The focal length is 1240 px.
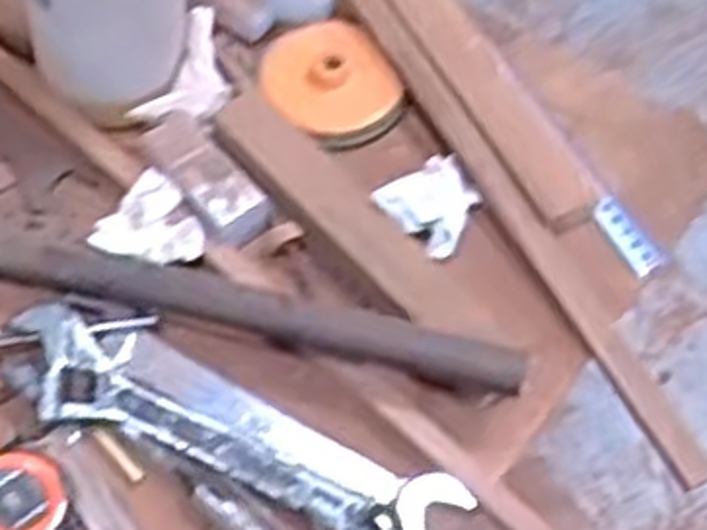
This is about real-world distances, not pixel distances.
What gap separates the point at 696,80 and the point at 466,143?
1.013m

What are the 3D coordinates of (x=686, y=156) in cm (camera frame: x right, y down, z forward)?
(20.7, -6.8, 80.2)

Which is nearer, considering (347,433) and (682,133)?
(347,433)

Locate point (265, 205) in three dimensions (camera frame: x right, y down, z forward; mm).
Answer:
(-52, -35, 733)

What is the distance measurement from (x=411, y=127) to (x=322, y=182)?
0.321 feet

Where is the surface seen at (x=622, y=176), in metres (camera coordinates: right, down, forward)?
(0.171, -0.057, 0.817)

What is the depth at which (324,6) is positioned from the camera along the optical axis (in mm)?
819

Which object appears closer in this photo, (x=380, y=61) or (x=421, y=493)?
(x=421, y=493)

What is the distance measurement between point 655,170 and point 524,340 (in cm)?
16.2

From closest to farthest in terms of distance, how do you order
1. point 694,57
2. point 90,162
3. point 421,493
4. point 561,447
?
point 421,493 → point 90,162 → point 561,447 → point 694,57

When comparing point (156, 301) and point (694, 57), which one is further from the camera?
point (694, 57)

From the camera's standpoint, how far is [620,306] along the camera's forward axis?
0.737 m

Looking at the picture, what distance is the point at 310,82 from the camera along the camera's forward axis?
0.796 m

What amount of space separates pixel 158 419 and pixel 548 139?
12.10 inches

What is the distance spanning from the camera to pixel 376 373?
695mm

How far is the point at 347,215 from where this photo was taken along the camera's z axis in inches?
28.31

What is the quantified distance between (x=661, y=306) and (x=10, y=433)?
1.037 m

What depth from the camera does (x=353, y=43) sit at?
2.647 feet

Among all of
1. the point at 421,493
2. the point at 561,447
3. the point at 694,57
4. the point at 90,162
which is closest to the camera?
the point at 421,493

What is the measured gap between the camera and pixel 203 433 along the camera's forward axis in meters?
0.667

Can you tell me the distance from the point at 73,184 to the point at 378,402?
9.28 inches

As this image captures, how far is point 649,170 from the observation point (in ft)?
2.663

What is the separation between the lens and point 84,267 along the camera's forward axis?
68.3 centimetres
